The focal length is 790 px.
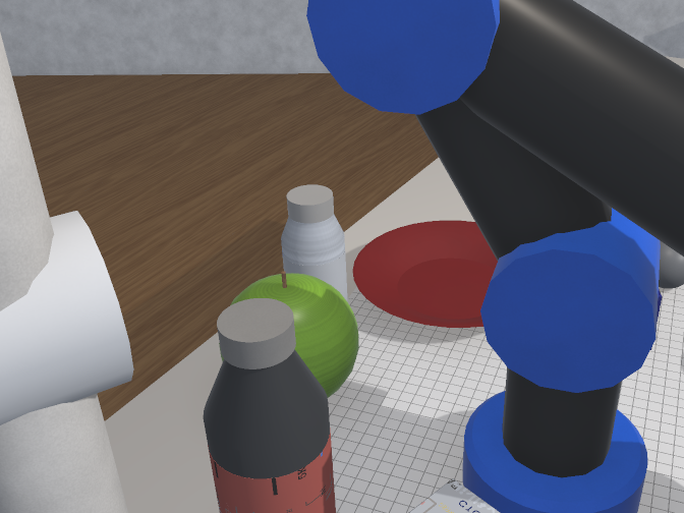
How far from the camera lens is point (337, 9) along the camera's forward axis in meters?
0.293

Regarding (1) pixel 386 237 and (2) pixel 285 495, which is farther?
(1) pixel 386 237

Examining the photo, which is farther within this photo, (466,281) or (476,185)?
(466,281)

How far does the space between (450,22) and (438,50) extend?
0.011m

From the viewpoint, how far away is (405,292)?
586 millimetres

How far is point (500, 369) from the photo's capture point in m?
0.510

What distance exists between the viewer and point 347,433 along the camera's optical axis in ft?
1.535

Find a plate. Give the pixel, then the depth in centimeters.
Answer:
[428,273], 60.8 centimeters

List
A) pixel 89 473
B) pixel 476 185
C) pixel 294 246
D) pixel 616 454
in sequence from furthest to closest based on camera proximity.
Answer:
1. pixel 294 246
2. pixel 616 454
3. pixel 476 185
4. pixel 89 473

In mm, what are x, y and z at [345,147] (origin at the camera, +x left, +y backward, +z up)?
(-12, -2639, 365)

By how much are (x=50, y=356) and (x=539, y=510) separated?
0.797ft

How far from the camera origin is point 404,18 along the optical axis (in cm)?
28.5

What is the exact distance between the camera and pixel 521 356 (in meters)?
0.341

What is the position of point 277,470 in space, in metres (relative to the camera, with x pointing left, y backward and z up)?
(0.026, -0.320, -0.086)

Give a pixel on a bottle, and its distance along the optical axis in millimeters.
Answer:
[267, 417], 313 millimeters

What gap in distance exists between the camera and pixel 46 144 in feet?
9.049

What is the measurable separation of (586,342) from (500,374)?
0.186 m

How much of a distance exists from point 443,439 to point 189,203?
1.951 meters

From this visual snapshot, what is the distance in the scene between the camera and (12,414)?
0.242 m
